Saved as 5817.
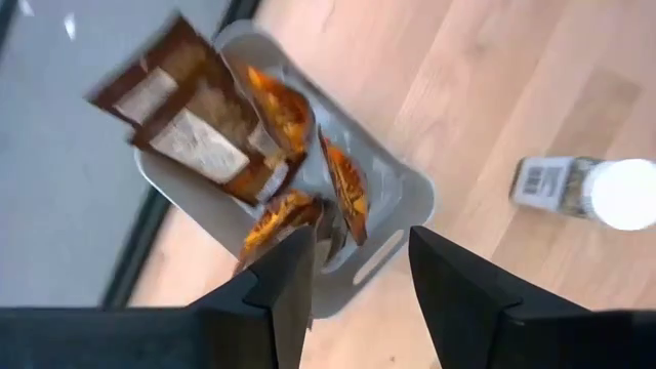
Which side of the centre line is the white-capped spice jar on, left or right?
Right
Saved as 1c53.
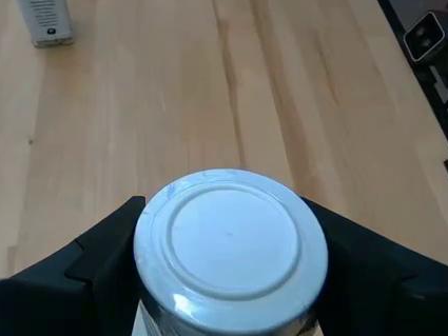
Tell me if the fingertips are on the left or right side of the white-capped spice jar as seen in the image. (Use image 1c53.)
Right
